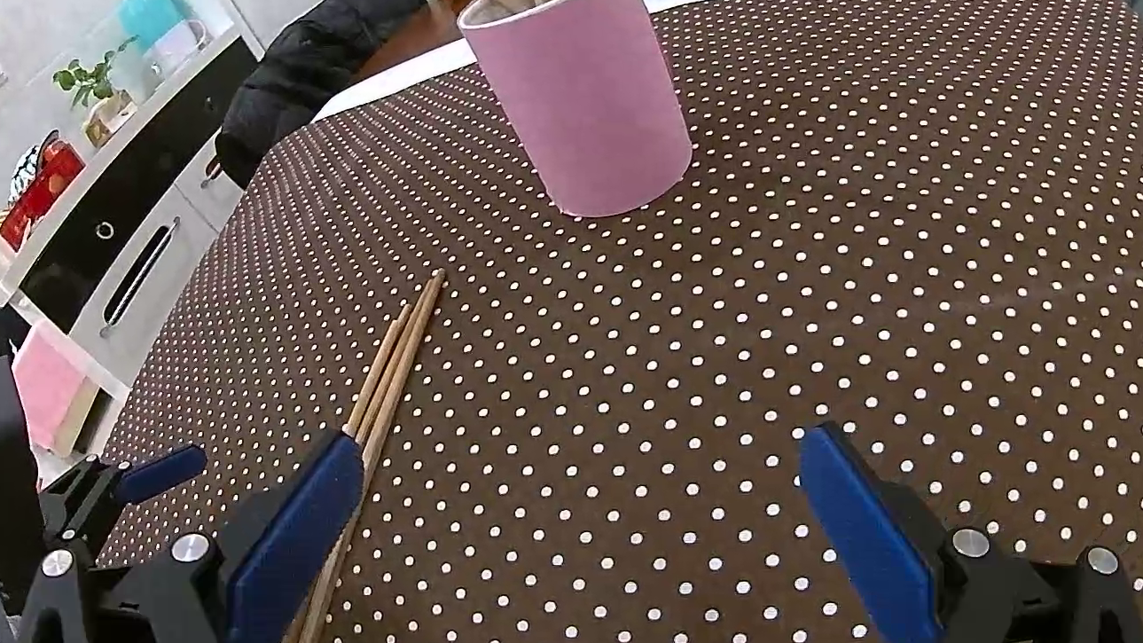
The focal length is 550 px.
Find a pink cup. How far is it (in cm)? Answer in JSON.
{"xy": [576, 71], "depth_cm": 21.3}
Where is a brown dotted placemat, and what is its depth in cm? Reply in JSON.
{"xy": [960, 219], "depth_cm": 18.5}
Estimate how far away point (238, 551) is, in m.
0.065
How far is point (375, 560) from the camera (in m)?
0.185
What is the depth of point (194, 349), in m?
0.347
